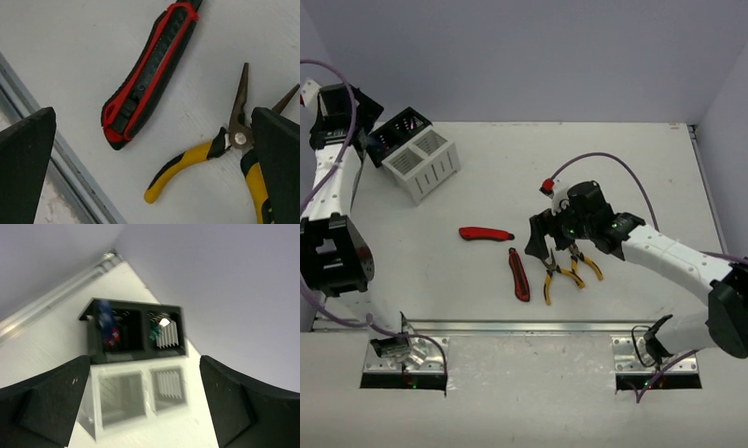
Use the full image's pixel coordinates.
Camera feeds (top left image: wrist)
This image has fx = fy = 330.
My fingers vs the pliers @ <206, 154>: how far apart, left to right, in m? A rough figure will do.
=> Right 0.04 m
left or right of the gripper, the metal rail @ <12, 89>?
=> Left
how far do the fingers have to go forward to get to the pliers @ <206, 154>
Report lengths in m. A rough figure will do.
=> 0.04 m
